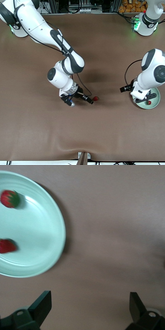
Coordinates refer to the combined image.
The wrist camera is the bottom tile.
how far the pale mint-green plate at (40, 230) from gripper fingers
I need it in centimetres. 18.2
